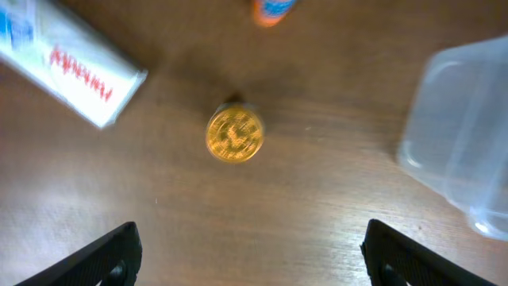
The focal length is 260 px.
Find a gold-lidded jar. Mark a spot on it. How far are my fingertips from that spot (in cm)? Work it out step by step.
Where the fingertips would meet: pixel (252, 234), depth ≈ 9.5 cm
Gold-lidded jar: pixel (236, 134), depth ≈ 17.9 cm
Forward = object depth - fingertip depth = 17.9 - 9.5 = 8.4 cm
Right of the fingertips ≈ -1.2 cm
Down from the fingertips ≈ -4.0 cm
Total distance = sqrt(forward^2 + right^2 + down^2) = sqrt(8.4^2 + (-1.2)^2 + (-4.0)^2) = 9.4 cm
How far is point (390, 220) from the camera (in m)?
0.261
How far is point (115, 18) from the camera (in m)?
0.205
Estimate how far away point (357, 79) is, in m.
0.227
